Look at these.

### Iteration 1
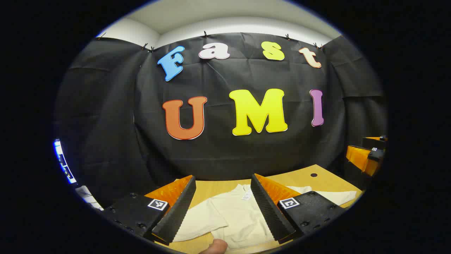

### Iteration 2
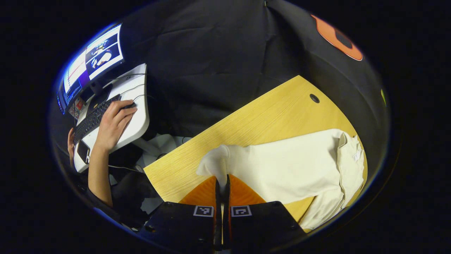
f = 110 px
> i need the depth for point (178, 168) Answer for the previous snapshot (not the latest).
Roughly 69.2 cm
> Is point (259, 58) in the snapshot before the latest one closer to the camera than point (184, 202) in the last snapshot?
No
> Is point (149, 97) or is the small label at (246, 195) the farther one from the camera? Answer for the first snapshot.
Point (149, 97)
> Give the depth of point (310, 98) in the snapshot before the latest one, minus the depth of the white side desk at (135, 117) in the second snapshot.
32.5 cm
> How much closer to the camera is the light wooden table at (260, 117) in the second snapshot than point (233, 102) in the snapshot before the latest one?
36.4 cm
